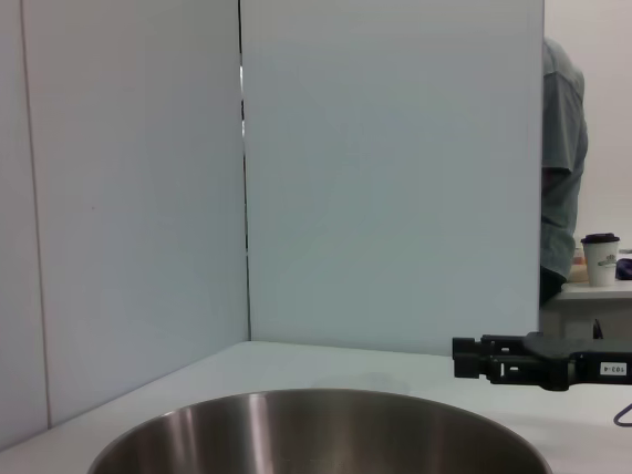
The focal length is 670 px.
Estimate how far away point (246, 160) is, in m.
0.963
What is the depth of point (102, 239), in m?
0.704
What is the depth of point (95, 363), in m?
0.701
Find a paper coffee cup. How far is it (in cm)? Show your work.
Location: (599, 258)
Edge pixels: (600, 234), (600, 286)
Apparent size = 286 − 234 = 52 px
Actual size ≈ 12.0 cm
Distance from the camera = focal length × actual size ÷ apparent size = 670 × 12.0 ÷ 52 = 154.6 cm
